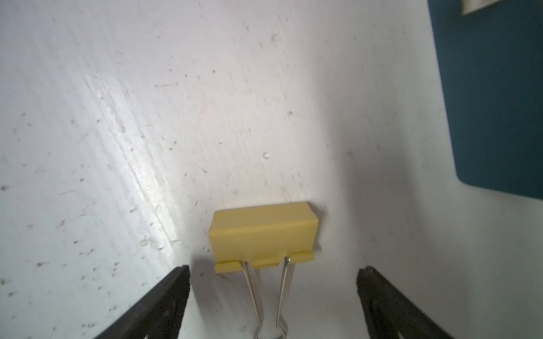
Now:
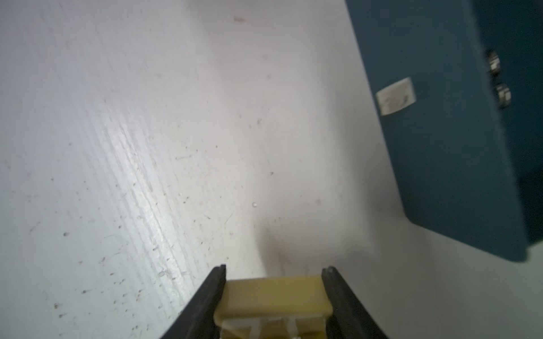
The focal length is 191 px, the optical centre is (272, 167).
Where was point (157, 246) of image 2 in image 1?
[136, 206]
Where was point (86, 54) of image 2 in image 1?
out of view
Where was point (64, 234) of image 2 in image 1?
[3, 188]
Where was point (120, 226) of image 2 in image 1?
[81, 179]
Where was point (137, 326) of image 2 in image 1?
[116, 307]
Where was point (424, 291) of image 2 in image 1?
[468, 267]
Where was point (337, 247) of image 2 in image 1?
[371, 213]
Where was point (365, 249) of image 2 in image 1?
[404, 215]
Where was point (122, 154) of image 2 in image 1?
[77, 76]
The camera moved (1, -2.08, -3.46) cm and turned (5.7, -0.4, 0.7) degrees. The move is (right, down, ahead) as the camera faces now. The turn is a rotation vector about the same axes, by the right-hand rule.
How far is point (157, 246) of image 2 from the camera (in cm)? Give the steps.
Same point in image 1: (136, 206)
Lens distortion: small, but non-square pixels can throw off triangulation
Depth by eye ≈ 12.7 cm
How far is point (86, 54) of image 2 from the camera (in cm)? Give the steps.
Same point in image 1: out of view, so can't triangulate
Depth by eye ≈ 12.2 cm
